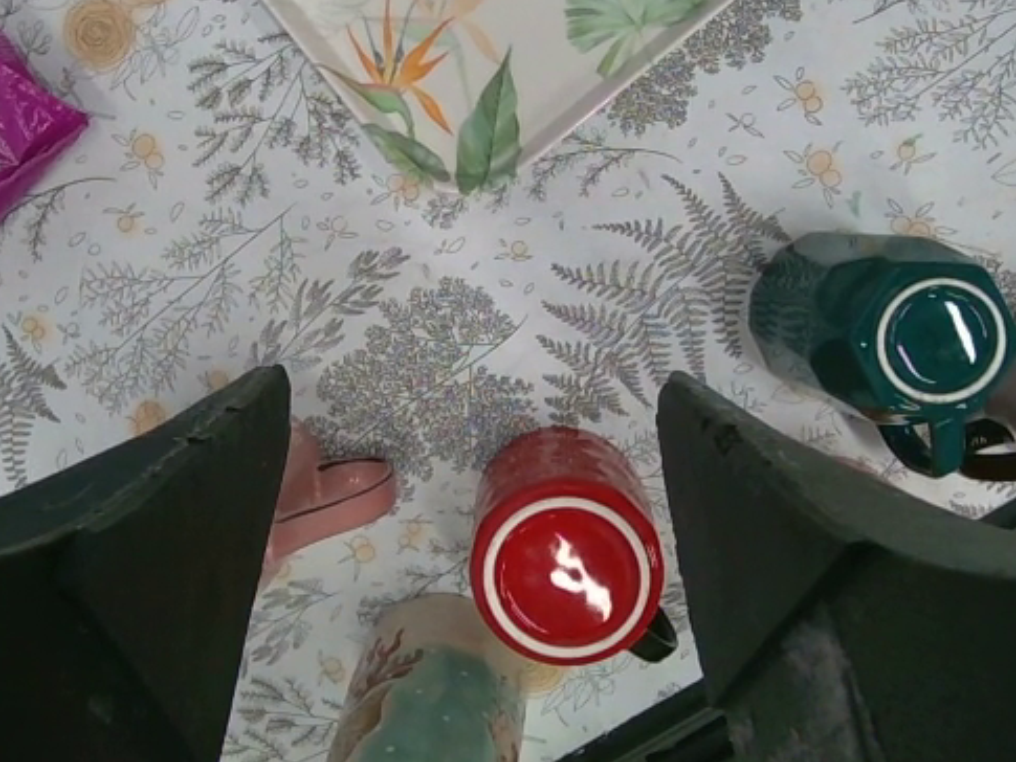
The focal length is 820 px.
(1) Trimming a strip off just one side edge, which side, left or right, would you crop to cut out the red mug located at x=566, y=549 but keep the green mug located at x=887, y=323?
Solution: left
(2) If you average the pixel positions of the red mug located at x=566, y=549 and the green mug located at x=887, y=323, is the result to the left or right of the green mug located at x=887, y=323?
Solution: left
